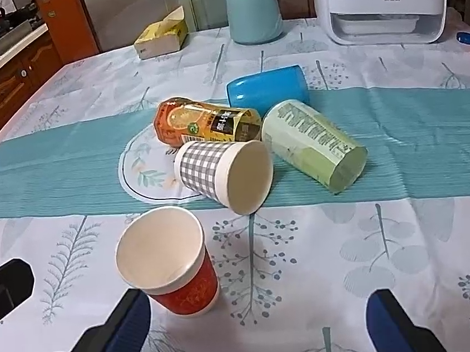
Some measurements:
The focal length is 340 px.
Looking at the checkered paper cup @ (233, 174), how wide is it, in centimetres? My estimate is 6.0 cm.
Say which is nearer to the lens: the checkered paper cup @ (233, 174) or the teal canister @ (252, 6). Should be the checkered paper cup.
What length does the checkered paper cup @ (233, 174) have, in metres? Probably 0.098 m.
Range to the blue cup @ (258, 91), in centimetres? It's about 41.1 cm away.
